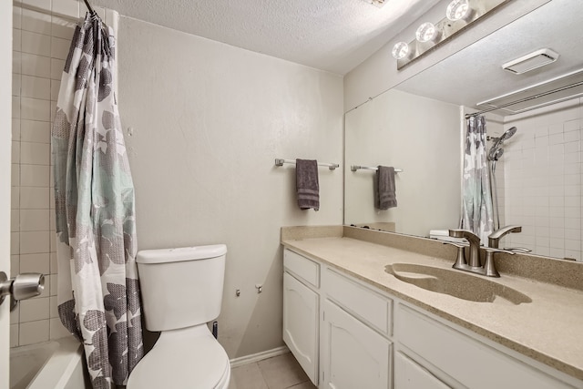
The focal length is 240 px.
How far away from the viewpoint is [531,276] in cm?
90

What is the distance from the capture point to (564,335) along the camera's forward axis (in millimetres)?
537

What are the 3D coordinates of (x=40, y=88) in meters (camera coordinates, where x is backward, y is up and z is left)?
(-1.18, 0.53, 1.25)

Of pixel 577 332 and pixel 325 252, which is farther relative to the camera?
pixel 325 252

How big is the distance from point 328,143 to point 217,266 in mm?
1216

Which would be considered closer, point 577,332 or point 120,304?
point 577,332

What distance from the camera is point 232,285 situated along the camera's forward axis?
5.16 feet

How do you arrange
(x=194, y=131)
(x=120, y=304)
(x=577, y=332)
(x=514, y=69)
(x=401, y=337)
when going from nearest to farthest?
1. (x=577, y=332)
2. (x=401, y=337)
3. (x=514, y=69)
4. (x=120, y=304)
5. (x=194, y=131)

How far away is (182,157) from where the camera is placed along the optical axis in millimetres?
1460

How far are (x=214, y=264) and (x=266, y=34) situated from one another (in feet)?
4.69

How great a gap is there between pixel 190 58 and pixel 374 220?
5.33 feet

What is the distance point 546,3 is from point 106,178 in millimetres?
1983

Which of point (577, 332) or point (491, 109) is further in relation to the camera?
point (491, 109)

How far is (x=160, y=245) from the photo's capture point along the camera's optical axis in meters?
1.40

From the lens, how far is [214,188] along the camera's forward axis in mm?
1532

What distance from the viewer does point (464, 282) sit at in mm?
971

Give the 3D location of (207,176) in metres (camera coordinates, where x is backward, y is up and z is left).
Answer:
(-1.51, 0.12, 0.54)

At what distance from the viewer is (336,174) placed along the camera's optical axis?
1.91 m

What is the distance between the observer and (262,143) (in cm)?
165

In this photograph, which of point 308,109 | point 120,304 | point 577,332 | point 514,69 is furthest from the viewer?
point 308,109

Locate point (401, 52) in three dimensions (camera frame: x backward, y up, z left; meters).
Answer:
(-1.41, 0.85, -0.66)

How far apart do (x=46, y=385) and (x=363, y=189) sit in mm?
1877

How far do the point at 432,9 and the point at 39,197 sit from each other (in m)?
2.24
